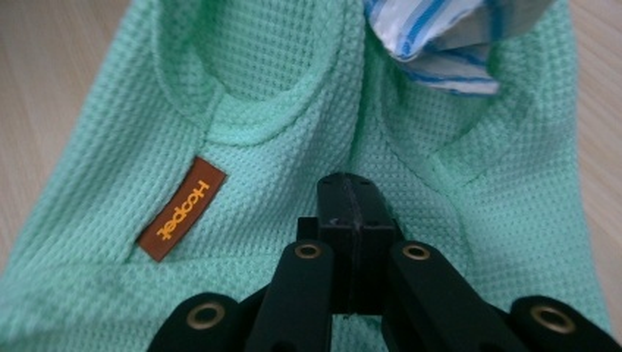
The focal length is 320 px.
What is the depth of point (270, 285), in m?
0.06
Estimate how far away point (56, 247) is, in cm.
9.4
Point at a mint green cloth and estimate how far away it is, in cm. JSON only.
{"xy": [261, 87], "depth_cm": 11.4}
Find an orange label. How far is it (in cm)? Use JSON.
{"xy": [163, 233], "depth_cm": 9.4}
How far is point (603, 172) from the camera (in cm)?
11.9
